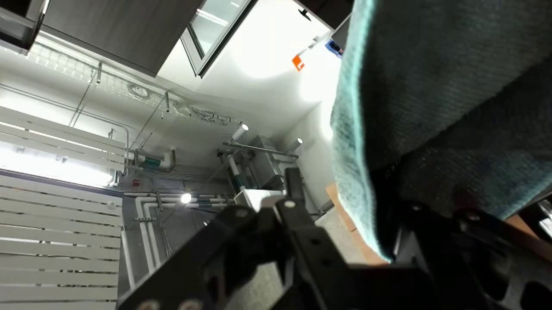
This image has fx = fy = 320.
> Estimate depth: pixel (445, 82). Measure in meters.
The depth is 0.11 metres.
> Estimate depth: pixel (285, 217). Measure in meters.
The depth is 0.12 metres.
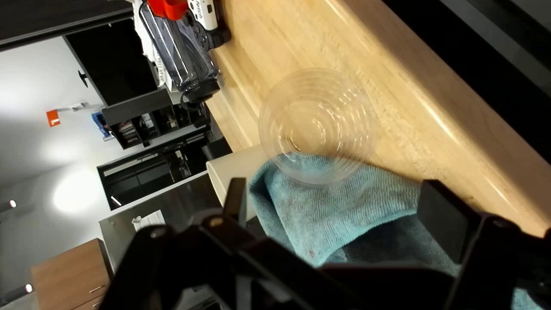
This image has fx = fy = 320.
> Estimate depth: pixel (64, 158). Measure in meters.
The depth is 4.84 metres.
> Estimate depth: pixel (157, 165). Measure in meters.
The depth is 5.41 metres.
